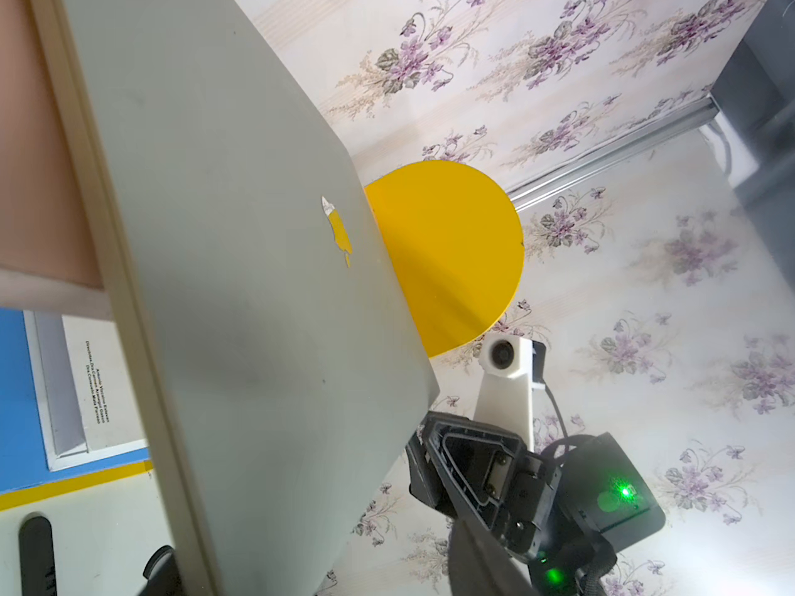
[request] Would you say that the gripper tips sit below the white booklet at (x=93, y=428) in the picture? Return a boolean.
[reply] True.
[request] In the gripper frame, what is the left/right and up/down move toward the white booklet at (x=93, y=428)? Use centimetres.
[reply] To line the gripper up with the white booklet at (x=93, y=428) in its own frame, it should move 18.3 centimetres to the left and 13.4 centimetres down.
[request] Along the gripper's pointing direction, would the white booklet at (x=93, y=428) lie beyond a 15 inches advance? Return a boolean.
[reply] false
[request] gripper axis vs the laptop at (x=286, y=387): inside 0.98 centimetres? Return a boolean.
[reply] false
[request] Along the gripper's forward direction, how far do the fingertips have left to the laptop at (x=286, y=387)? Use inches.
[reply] That'd be 1.3 inches.
